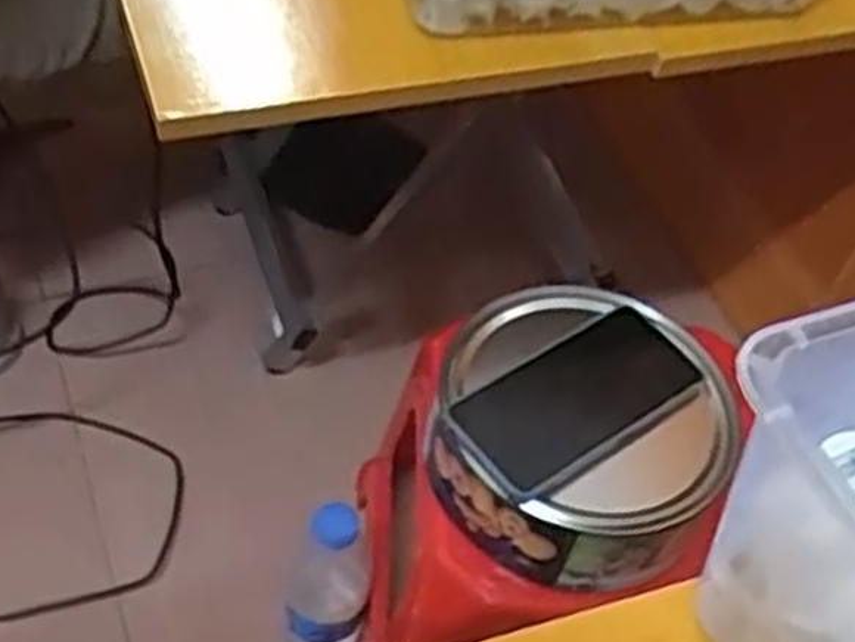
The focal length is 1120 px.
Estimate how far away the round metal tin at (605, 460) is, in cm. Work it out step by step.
Edge pixels: (426, 441), (745, 441)
Physical size ≈ 20.4 cm
Size in pixels = 745 − 426 = 319 px
Distance = focal length × physical size ÷ size in pixels = 1120 × 20.4 ÷ 319 = 71.6 cm
